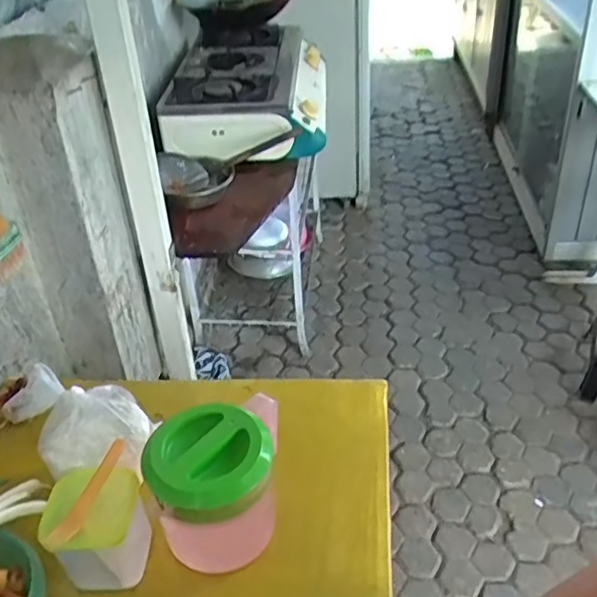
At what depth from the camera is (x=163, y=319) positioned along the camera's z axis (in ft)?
4.648

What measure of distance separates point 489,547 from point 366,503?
3.041ft

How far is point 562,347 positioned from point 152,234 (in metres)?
1.467

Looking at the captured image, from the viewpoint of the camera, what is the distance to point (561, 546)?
60.17 inches

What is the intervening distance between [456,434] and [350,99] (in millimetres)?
1262

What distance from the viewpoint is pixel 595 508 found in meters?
1.607

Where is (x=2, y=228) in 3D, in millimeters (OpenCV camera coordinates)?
(-461, -109, 992)

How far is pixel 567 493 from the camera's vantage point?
1.643m

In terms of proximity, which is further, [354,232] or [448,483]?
[354,232]

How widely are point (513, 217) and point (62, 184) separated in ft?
6.946

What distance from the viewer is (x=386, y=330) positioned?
217.3 centimetres

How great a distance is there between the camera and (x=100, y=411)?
749 millimetres

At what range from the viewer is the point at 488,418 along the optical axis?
1.860 metres

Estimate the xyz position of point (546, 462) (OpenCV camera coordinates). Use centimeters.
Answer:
(67.2, 44.4, 172.6)

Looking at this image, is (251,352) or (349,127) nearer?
(251,352)

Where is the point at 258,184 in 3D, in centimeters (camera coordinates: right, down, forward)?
(-9.4, -27.1, 151.0)

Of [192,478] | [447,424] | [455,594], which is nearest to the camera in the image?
[192,478]

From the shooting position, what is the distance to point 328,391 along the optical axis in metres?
0.909

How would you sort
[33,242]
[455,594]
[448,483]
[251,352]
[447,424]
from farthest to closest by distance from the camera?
[251,352] → [447,424] → [448,483] → [455,594] → [33,242]

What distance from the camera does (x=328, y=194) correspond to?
281.6 centimetres

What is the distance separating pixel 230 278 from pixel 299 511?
1.596 metres

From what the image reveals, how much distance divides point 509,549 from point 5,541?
4.061ft

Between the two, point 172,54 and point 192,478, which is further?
point 172,54
